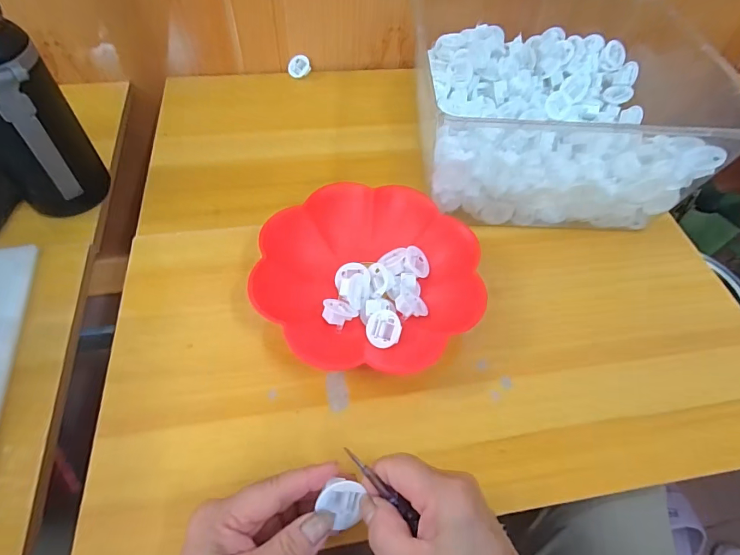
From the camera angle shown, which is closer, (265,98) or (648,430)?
(648,430)

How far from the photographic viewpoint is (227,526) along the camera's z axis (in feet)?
0.76

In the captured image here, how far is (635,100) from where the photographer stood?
62.8 cm

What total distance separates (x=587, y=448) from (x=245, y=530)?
26.6cm

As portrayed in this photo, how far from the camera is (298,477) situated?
25.4cm

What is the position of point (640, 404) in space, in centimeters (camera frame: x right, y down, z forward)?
(23.7, 11.1, 36.7)

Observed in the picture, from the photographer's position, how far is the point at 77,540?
0.912ft

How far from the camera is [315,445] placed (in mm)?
326

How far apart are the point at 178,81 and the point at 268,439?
20.92 inches

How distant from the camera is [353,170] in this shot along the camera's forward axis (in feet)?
1.73

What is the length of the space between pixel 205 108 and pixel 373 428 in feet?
1.48

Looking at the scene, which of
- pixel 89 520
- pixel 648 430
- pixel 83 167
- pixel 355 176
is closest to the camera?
pixel 89 520

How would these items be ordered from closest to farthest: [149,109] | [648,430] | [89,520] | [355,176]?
[89,520] < [648,430] < [355,176] < [149,109]

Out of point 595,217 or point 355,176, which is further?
point 355,176

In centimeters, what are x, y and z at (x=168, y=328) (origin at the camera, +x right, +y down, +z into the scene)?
(-17.8, 4.5, 36.8)

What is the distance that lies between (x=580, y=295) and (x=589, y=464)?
164mm

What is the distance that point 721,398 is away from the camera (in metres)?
0.37

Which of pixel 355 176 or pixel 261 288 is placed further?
pixel 355 176

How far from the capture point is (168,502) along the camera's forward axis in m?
0.29

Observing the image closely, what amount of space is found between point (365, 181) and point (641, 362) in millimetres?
350

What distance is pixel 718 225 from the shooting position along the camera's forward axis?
0.75 metres

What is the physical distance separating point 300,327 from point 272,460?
0.338ft

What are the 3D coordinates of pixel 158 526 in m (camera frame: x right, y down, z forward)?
(-0.144, 0.170, 0.286)
